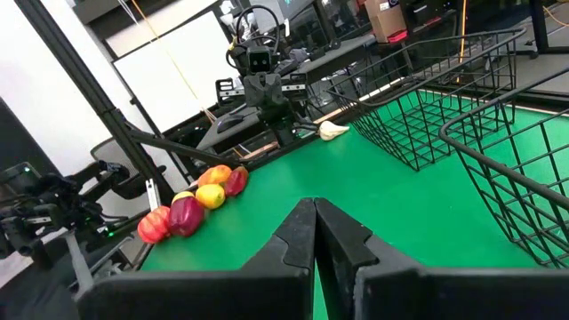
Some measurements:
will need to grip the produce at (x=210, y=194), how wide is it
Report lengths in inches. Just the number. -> 3
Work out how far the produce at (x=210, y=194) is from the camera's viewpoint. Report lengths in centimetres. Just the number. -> 66
